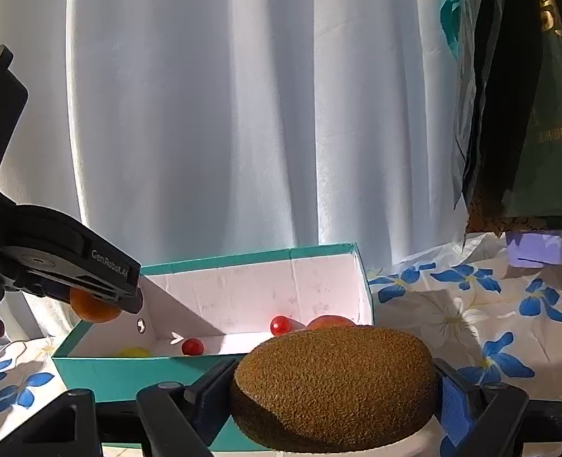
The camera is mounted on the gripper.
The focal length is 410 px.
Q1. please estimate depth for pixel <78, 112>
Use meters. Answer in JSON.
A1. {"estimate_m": 0.481}

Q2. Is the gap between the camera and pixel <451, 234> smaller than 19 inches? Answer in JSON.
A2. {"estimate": false}

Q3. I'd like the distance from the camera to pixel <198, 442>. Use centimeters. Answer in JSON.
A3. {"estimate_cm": 6.8}

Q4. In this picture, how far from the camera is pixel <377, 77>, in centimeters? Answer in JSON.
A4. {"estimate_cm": 54.0}

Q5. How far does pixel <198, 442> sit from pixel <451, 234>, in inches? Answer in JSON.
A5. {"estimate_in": 25.6}

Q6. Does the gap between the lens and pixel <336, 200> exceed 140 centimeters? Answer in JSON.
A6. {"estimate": false}

